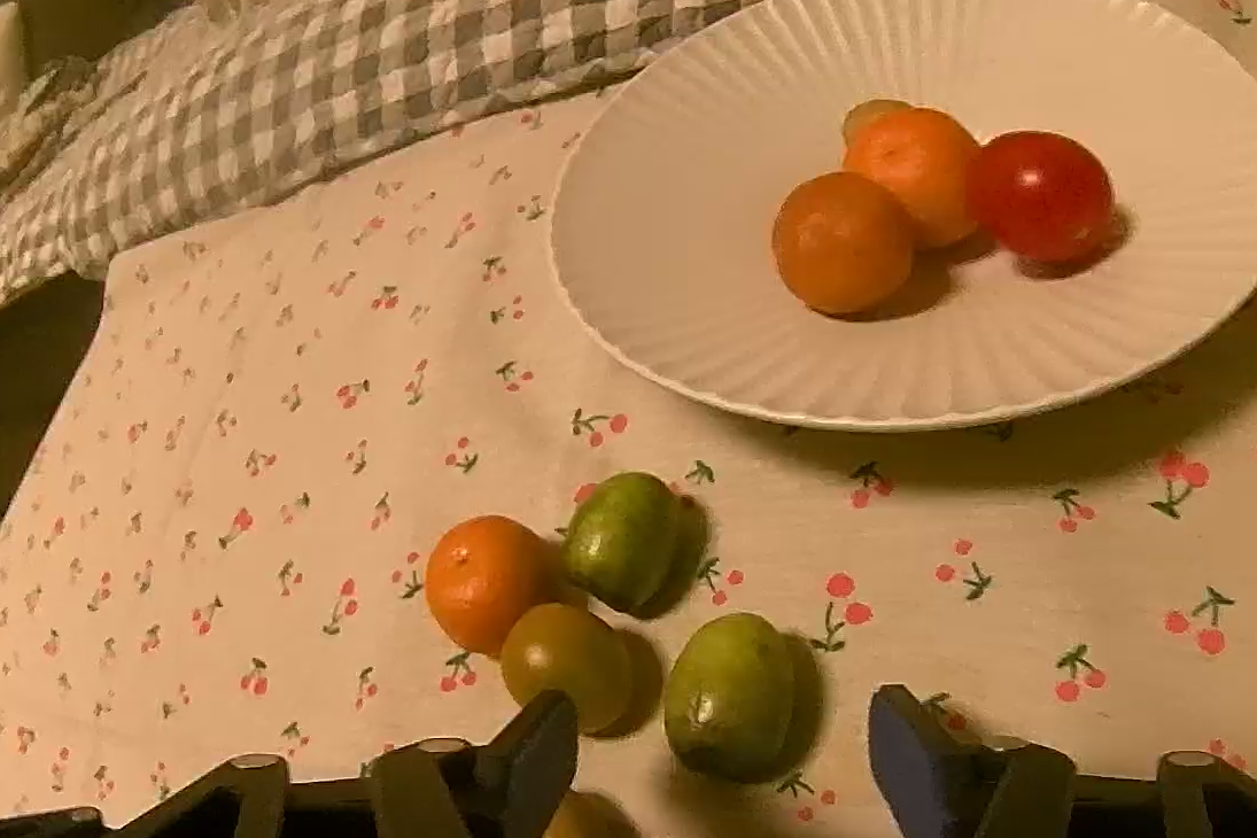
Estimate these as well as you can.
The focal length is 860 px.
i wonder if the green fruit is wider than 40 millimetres no
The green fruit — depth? about 169 millimetres
